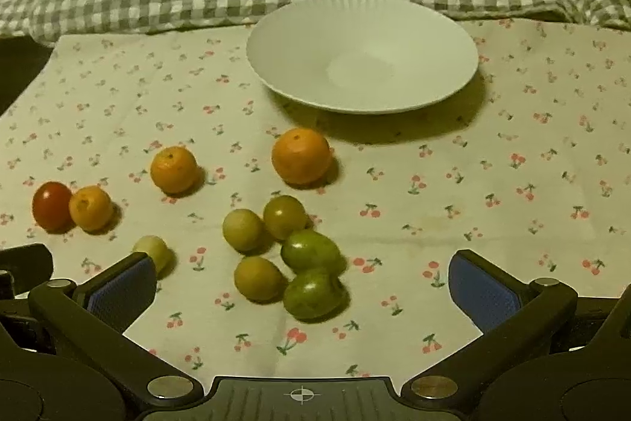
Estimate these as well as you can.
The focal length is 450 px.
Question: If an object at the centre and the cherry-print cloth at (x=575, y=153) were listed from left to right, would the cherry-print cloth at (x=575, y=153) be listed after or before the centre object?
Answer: after

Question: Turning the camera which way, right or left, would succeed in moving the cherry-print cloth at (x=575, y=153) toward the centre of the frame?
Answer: right

